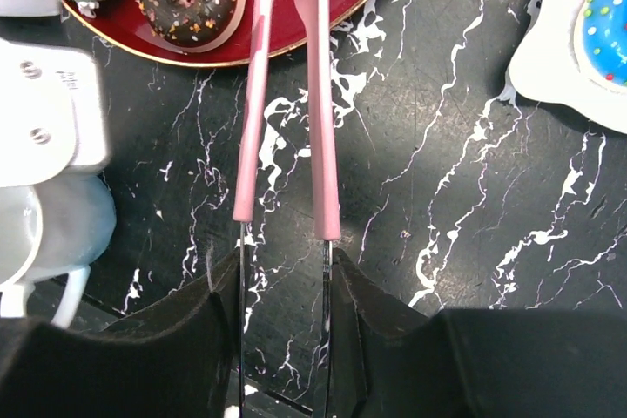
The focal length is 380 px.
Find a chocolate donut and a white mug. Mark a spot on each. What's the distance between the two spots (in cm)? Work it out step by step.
Chocolate donut: at (193, 23), depth ≈ 23.1 cm
White mug: at (24, 234), depth ≈ 25.3 cm
Difference in the image plane ≈ 17.9 cm
Depth difference = 25.3 - 23.1 = 2.2 cm
Total distance = sqrt(difference in the image plane^2 + depth difference^2) = sqrt(17.9^2 + 2.2^2) = 18.0 cm
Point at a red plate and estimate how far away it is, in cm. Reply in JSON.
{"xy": [119, 25], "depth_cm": 26.6}
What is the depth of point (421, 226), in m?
0.261
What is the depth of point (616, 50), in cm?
19.6
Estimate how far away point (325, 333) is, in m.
0.288
